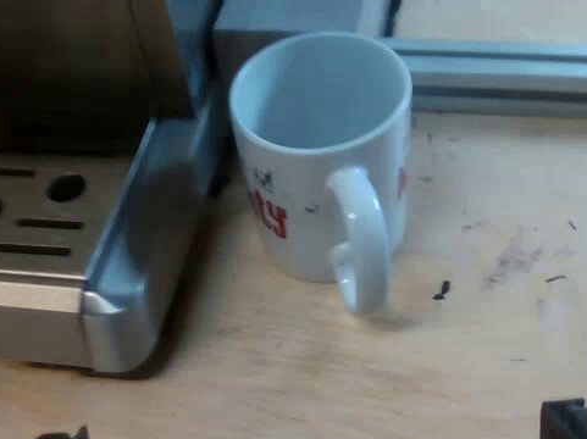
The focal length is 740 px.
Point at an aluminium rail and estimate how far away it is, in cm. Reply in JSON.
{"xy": [530, 73], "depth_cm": 42.4}
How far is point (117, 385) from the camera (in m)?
0.37
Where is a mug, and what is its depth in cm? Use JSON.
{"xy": [316, 159], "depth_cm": 31.7}
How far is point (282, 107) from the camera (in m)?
0.38
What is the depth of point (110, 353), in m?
0.35
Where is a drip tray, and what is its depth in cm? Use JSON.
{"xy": [17, 221], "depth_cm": 36.4}
